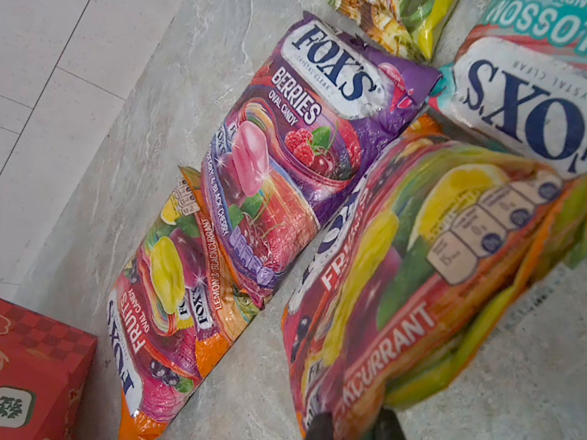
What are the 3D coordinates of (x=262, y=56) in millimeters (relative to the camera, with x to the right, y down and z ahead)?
(-23, -127, 334)

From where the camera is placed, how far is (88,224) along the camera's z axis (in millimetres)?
513

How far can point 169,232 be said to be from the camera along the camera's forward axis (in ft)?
0.966

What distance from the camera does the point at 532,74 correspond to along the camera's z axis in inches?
5.34

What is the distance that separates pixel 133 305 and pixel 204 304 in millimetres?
71

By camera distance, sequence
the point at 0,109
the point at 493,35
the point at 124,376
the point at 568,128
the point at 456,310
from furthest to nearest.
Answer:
the point at 0,109, the point at 124,376, the point at 493,35, the point at 568,128, the point at 456,310

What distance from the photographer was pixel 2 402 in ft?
1.079

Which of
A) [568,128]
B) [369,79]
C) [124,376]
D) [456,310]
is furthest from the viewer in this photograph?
[124,376]

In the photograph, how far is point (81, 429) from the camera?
402 mm

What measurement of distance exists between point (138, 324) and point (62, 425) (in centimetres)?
13.7

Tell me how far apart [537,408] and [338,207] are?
0.414ft

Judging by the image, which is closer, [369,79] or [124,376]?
[369,79]

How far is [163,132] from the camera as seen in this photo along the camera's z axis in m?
0.433

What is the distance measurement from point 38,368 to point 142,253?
14.2 cm

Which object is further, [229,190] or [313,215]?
[229,190]

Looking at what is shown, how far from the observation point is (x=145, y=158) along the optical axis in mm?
446

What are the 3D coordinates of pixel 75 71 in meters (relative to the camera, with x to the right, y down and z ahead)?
(-0.258, -0.170, 0.526)

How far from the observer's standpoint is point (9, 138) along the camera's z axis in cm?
55.0

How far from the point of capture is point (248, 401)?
253mm

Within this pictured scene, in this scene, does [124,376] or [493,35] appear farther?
[124,376]

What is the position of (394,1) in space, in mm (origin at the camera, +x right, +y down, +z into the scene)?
(53, -106, 198)

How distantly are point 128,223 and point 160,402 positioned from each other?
0.207 metres

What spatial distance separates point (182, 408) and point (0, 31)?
0.430 m
